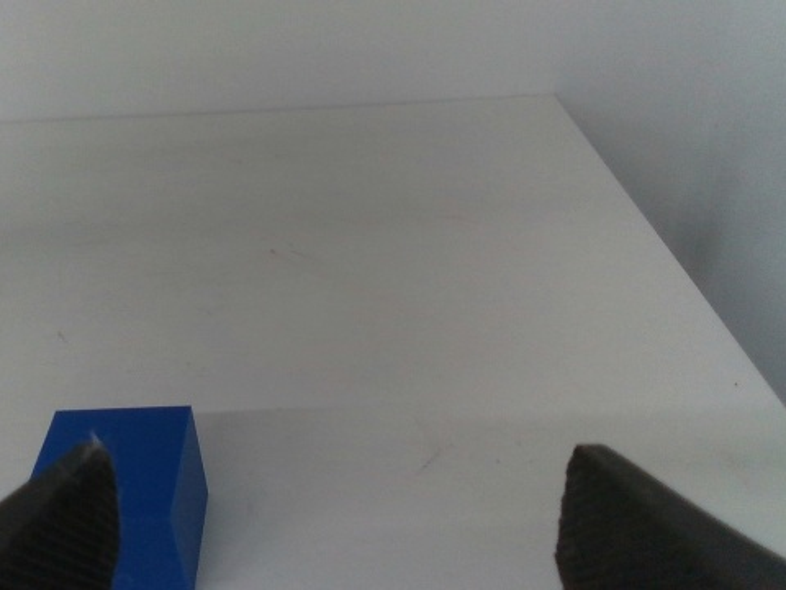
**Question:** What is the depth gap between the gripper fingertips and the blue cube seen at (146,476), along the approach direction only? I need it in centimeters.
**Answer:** 11.7

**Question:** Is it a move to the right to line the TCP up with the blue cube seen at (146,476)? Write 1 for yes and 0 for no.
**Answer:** 0

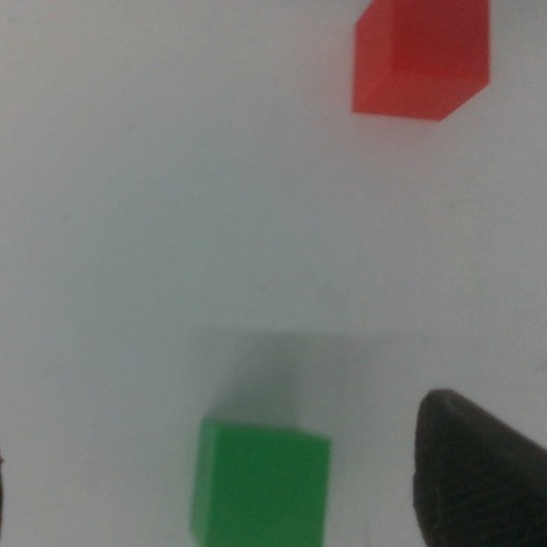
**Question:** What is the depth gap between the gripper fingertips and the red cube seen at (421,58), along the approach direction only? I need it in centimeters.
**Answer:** 23.1

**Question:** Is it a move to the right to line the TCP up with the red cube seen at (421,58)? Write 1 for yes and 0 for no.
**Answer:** 1

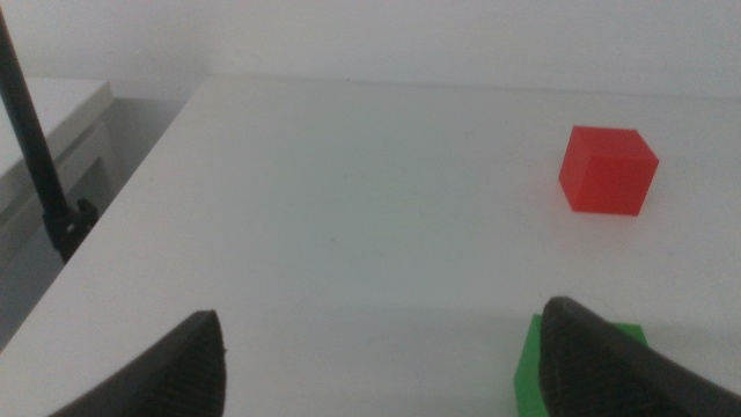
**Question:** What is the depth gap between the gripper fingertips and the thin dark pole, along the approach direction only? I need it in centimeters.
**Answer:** 31.6

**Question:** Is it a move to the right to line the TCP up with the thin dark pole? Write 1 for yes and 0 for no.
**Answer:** 0

